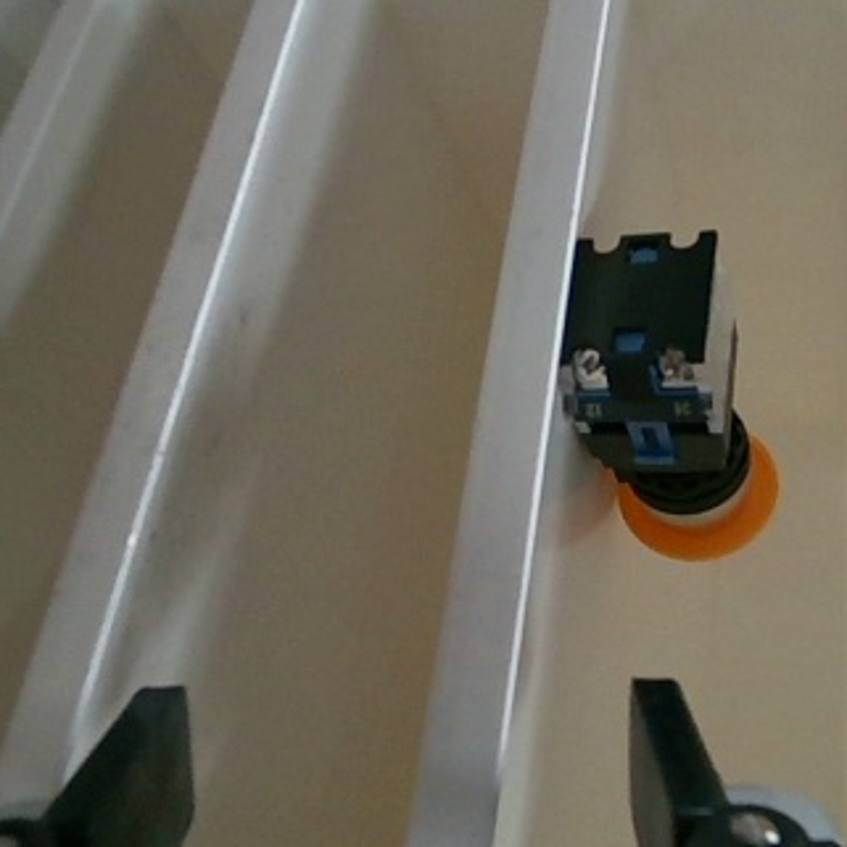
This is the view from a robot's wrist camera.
Query: How far forward along the tool axis does the button sit relative to the gripper's fingertips in centimetres?
Result: 3.3
